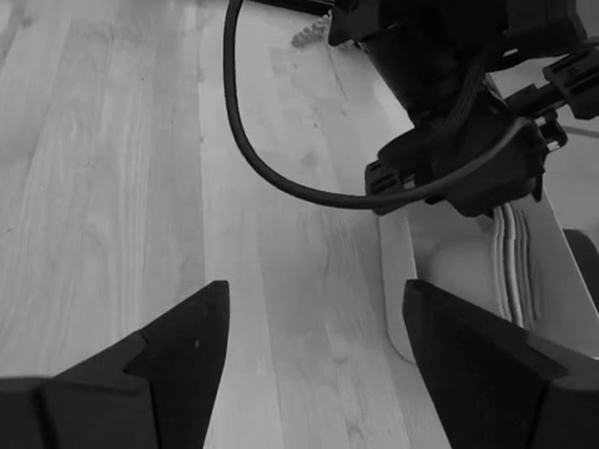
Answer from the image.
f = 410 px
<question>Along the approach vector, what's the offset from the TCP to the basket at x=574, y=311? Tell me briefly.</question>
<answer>Close to 17.5 cm.</answer>
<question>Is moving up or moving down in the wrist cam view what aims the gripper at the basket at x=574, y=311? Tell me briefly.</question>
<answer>Shift down.</answer>
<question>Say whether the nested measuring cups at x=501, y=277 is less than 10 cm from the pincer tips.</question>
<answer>nope</answer>
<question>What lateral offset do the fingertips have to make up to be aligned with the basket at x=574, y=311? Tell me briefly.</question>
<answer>Roughly 22.3 cm to the right for the basket at x=574, y=311.</answer>
